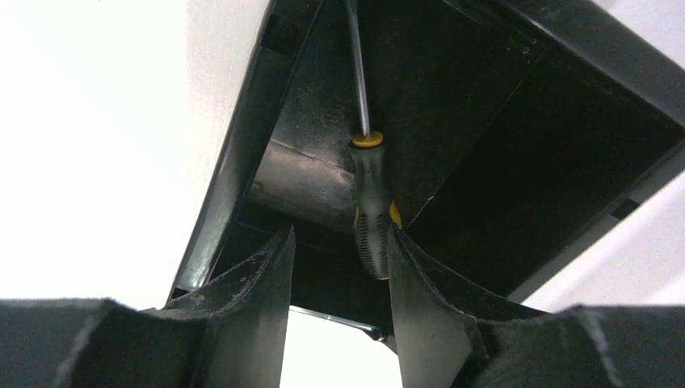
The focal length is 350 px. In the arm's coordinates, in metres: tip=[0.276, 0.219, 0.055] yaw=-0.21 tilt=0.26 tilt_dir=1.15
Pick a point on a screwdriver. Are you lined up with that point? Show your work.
Screwdriver: at (376, 210)
Where the gripper would land: (336, 168)
Gap right in the image ≈ 0.021 m
Gap up in the image ≈ -0.015 m
Image right, in the arm's axes = (cos(yaw), sin(yaw)) = (cos(-0.21), sin(-0.21)) = (0.978, -0.208)
Image up, in the arm's axes = (-sin(yaw), cos(yaw)) = (0.208, 0.978)
Move = gap right × image right + gap up × image up = 0.021 × (0.978, -0.208) + (-0.015) × (0.208, 0.978) = (0.017, -0.019) m
Target = tip + move = (0.276, 0.219) + (0.017, -0.019) = (0.293, 0.200) m
Distance to move = √(0.017² + (-0.019)²) = 0.025 m
Lined up (within 0.02 m)? 0.025 ≥ 0.02, so no
